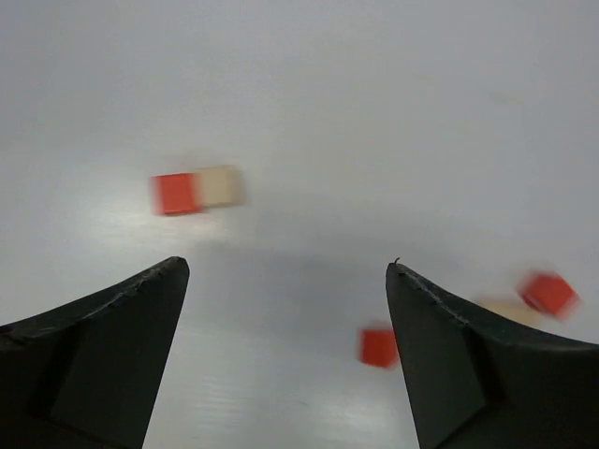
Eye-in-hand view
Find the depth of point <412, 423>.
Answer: About 0.333 metres.
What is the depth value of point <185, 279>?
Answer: About 0.154 metres.
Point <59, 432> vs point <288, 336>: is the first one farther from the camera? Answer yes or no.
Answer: No.
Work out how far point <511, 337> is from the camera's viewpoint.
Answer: About 0.073 metres.
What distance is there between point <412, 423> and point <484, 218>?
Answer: About 0.201 metres.
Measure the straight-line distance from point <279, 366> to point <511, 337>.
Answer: About 0.265 metres.
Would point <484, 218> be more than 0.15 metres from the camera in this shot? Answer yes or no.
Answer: Yes.
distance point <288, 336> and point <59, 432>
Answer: About 0.246 metres.
